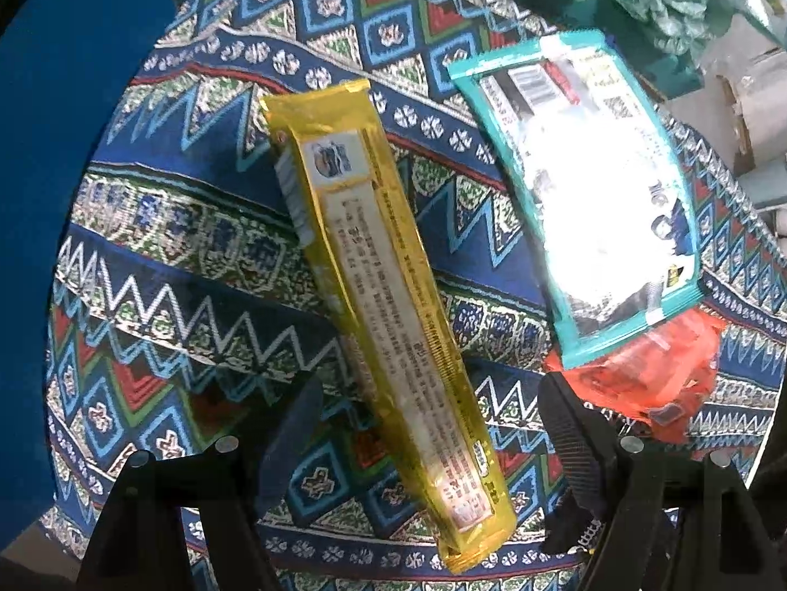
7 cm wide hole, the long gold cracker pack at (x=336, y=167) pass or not yes
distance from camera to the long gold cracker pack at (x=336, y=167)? 9.8 cm
